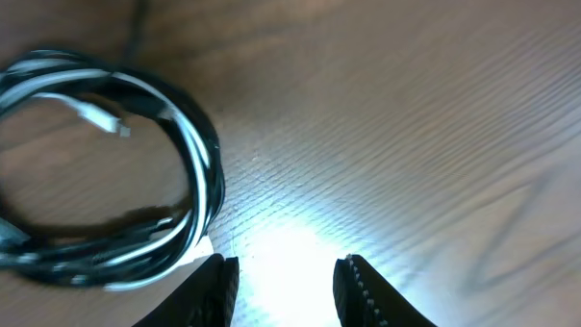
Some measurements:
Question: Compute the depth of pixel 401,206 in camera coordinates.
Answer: 8.4 inches

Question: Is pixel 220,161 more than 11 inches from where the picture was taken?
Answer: no

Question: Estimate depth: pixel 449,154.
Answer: 8.5 inches

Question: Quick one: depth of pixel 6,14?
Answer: 5.9 inches

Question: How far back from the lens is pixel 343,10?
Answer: 7.3 inches

